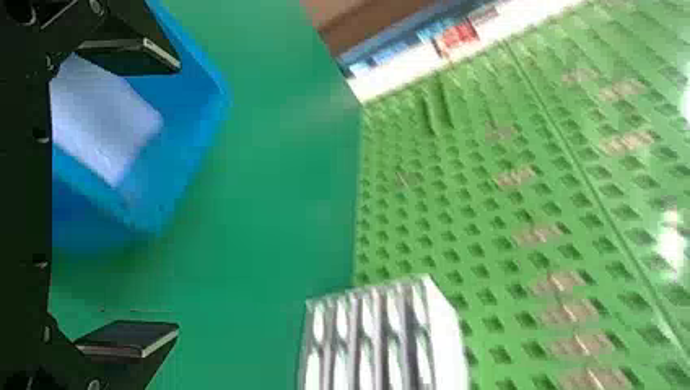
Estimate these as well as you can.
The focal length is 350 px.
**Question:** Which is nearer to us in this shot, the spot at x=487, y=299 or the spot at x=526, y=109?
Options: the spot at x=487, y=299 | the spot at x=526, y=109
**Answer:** the spot at x=487, y=299

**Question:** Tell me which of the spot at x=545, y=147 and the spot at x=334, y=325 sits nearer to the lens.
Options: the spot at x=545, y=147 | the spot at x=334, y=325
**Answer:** the spot at x=334, y=325

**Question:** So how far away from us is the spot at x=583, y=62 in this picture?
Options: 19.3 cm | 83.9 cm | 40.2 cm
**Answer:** 83.9 cm

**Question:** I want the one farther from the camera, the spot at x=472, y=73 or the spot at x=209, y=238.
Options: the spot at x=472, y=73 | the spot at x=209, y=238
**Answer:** the spot at x=472, y=73

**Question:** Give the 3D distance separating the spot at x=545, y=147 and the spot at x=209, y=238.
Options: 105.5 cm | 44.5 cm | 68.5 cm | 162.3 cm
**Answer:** 68.5 cm

